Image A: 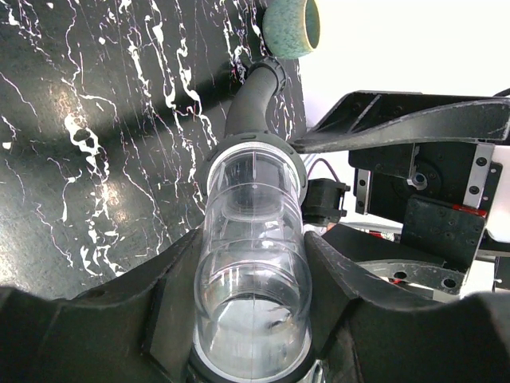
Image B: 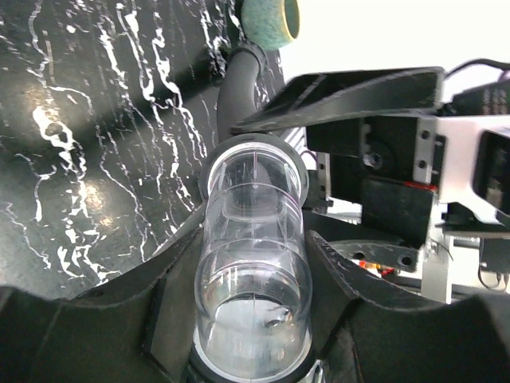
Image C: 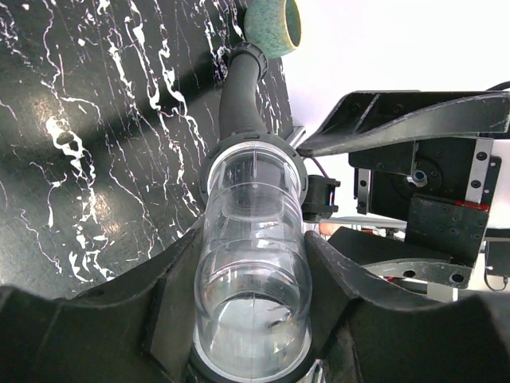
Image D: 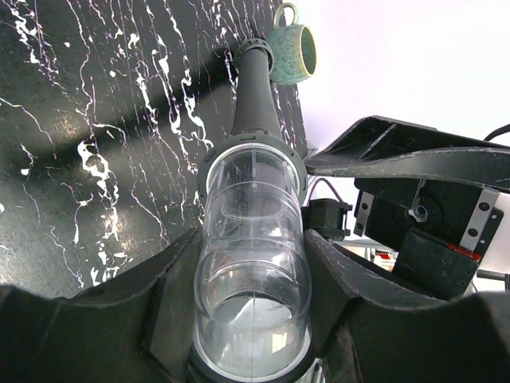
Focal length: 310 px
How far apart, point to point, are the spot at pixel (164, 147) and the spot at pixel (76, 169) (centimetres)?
11.8 centimeters.

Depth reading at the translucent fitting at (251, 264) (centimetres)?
10.9 centimeters.

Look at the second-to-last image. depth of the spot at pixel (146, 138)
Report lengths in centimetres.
37.5 centimeters.

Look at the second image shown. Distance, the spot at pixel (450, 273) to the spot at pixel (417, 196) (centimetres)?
98.4 centimeters.

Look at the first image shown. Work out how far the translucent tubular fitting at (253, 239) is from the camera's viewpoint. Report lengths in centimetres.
11.9 centimeters.

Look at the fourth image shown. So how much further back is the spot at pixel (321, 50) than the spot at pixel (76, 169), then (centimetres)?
44.2 centimeters.

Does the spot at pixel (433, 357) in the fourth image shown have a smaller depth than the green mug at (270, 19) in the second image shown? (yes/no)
Yes.

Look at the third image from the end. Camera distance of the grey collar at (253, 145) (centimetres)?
18.0 centimeters.

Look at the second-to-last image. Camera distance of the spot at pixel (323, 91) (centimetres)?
77.8 centimeters.

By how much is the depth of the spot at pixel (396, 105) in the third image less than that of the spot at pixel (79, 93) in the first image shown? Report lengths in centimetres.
8.0 centimeters.

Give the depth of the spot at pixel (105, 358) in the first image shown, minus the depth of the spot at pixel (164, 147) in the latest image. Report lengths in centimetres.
-33.9 centimeters.

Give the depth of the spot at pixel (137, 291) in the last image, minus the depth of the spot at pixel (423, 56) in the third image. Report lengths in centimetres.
-58.3 centimeters.

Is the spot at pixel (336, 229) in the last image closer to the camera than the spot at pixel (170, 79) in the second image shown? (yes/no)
No.

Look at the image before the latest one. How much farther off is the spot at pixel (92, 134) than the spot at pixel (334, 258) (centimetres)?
21.0 centimeters.

